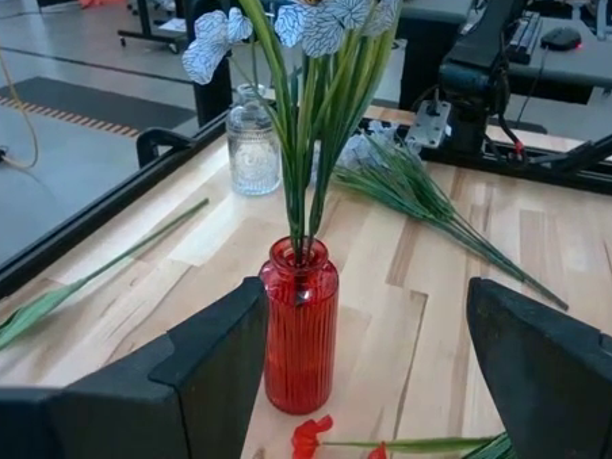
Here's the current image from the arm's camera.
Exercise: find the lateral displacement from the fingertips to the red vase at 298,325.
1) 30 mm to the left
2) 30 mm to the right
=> 1)
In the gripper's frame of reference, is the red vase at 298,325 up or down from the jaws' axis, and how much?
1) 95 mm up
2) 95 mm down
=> 2)
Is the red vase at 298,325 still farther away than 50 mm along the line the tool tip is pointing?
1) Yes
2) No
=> 1)
